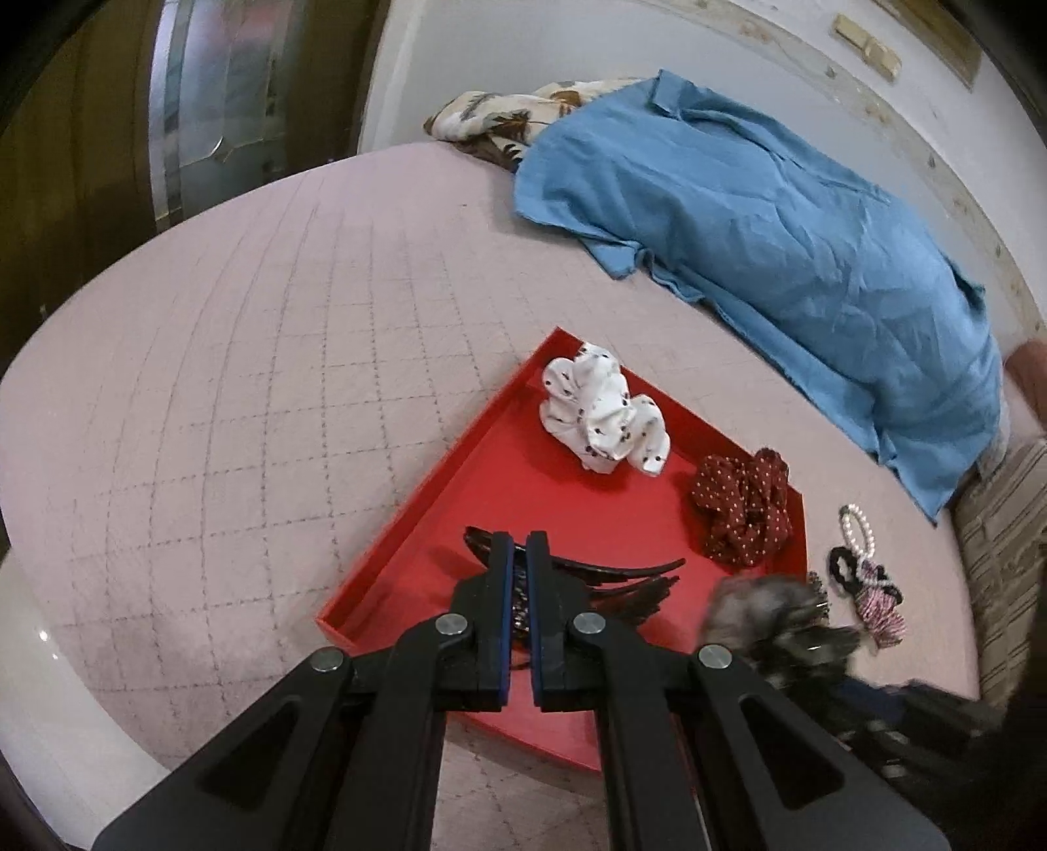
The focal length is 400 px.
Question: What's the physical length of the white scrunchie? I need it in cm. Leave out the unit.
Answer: 9

